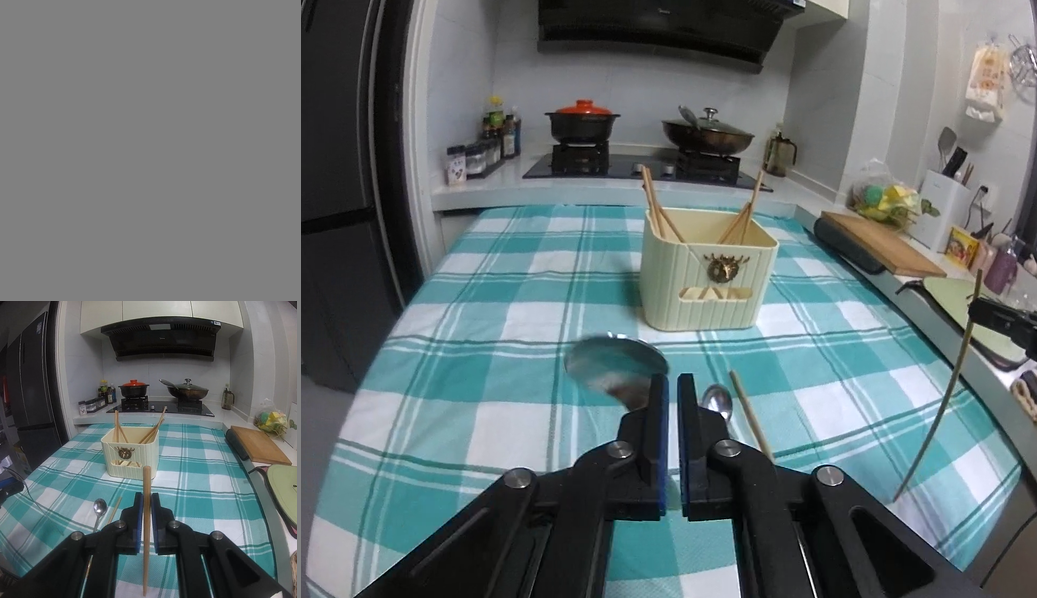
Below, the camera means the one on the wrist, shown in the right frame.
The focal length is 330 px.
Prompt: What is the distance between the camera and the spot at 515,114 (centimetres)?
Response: 102.0 centimetres

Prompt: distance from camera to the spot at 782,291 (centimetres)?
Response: 55.0 centimetres

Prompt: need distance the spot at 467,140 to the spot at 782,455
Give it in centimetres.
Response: 118.4 centimetres

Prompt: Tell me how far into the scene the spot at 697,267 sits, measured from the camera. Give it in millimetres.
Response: 381 millimetres

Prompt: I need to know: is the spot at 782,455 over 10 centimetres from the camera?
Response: Yep

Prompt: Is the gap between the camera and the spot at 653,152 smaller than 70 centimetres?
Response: Nope

